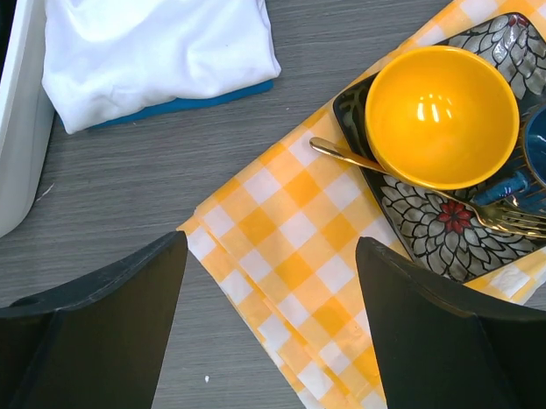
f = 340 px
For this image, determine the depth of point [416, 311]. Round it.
9 centimetres

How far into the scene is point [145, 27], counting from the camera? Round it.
30 centimetres

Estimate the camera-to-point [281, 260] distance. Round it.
30 centimetres

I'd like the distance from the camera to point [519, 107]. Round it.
29 centimetres

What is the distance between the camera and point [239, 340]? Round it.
30 centimetres

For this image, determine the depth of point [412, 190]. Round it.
30 centimetres

